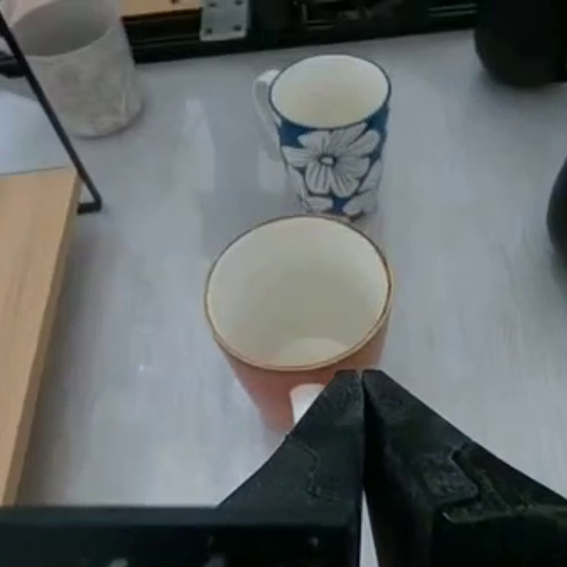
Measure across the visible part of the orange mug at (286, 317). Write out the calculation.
Actual size ≈ 9.2 cm
Endpoints: (226, 356), (383, 257)
Size in the image = sqrt((383 - 226)^2 + (356 - 257)^2) = 186 px
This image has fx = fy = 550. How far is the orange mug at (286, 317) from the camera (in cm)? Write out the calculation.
Distance = focal length * actual size / size in the image = 550 * 9.2 / 186 = 27.2 cm
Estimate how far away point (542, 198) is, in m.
0.446
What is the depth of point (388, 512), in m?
0.081
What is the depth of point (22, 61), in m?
0.361
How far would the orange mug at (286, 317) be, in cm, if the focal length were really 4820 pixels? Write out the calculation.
Distance = focal length * actual size / size in the image = 4820 * 9.2 / 186 = 238.4 cm
